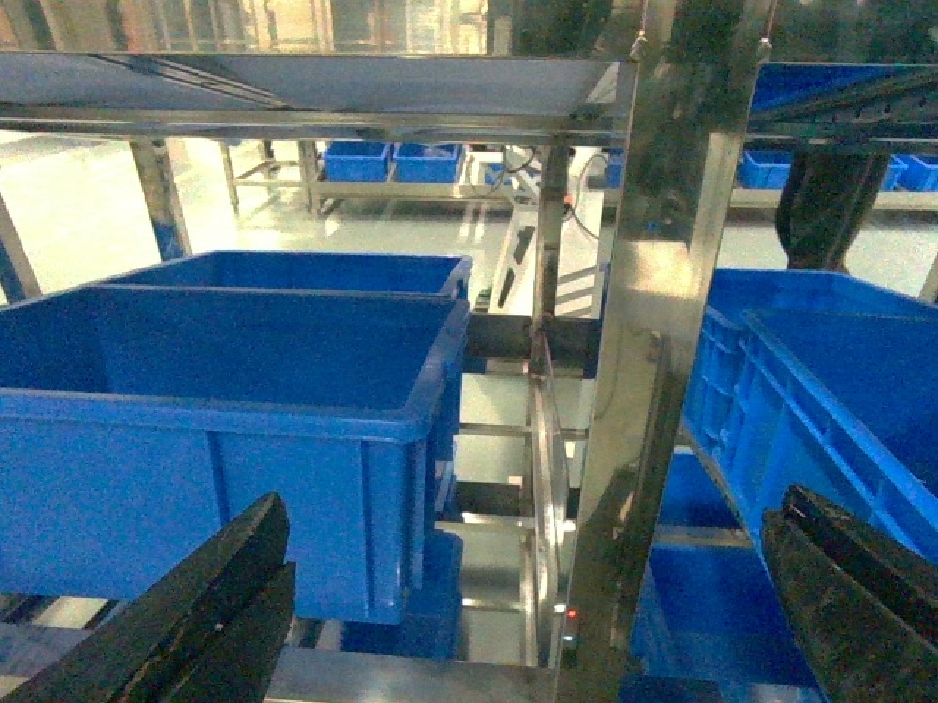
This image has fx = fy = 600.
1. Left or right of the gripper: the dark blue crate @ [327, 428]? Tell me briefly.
Pretty sure it's left.
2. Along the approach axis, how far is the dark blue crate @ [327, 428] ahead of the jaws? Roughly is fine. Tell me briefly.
21 centimeters ahead.
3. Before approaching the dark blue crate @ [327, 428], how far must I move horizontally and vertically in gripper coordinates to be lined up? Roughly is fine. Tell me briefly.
You'd move 10 centimeters left and 14 centimeters down.
